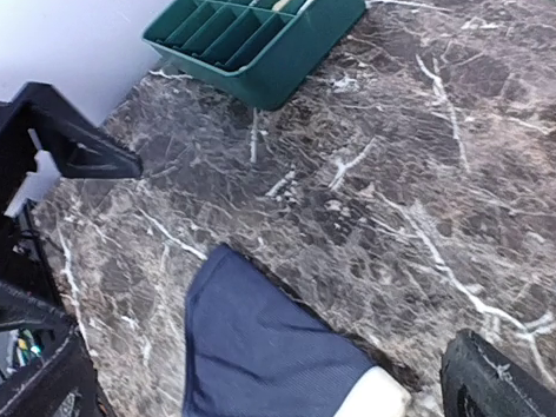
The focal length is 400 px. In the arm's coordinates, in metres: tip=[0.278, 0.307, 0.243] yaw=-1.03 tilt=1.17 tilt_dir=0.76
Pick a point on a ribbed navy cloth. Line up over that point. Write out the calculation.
Ribbed navy cloth: pixel (270, 374)
Spot straight below the gripper: (409, 412)
Error right in the image ≈ -0.114 m
Error up in the image ≈ 0.045 m
Image right, in the arm's axes = (cos(yaw), sin(yaw)) = (cos(-1.03), sin(-1.03)) = (0.515, -0.857)
Image up, in the arm's axes = (-sin(yaw), cos(yaw)) = (0.857, 0.515)
Move = error right × image right + error up × image up = -0.114 × (0.515, -0.857) + 0.045 × (0.857, 0.515) = (-0.020, 0.121) m
New position = tip + move = (0.278, 0.307) + (-0.020, 0.121) = (0.258, 0.428) m
Length of the move = √((-0.020)² + 0.121²) = 0.123 m
Lined up before moving (within 0.02 m)? 0.123 ≥ 0.02, so no
